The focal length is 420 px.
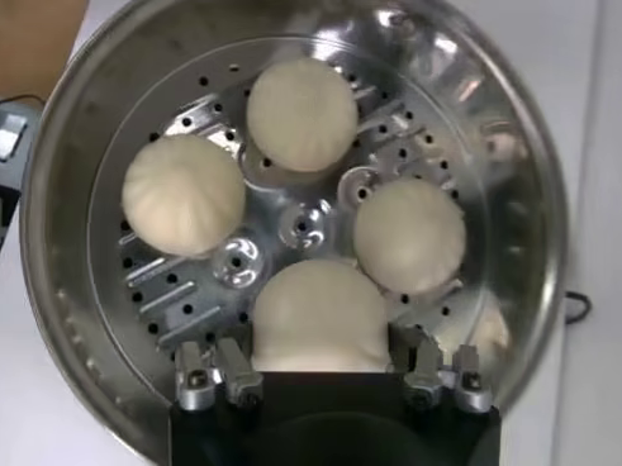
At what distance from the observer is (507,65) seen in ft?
0.84

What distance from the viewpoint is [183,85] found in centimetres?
29.4

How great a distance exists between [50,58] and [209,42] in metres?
1.14

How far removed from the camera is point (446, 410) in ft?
0.48

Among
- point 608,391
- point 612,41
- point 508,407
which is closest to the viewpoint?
point 508,407

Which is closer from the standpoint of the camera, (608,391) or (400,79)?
(400,79)

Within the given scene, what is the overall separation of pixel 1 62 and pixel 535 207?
140.1 centimetres

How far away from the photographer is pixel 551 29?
53.0cm

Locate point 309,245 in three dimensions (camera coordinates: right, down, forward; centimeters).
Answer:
(-0.1, 0.8, 29.1)

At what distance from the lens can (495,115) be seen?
0.26m

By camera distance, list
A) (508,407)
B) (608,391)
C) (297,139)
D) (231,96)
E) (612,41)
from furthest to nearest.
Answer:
(612,41) > (608,391) > (231,96) > (297,139) > (508,407)

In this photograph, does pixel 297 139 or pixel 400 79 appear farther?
pixel 400 79

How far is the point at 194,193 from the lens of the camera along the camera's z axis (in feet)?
0.77

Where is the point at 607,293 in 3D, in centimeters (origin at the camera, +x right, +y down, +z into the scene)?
(34.0, 6.9, 48.0)

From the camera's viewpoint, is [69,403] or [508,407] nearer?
[508,407]

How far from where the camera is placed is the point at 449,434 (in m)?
0.14

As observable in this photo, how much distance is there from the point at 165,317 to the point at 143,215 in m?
0.07

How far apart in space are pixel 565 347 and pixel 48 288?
0.50m

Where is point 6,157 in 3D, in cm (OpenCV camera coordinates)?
(-70.2, -17.4, 93.2)

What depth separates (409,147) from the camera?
1.019 feet

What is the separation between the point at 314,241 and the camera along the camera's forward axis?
291mm

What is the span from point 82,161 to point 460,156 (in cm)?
25.8

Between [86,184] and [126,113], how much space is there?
5.7cm
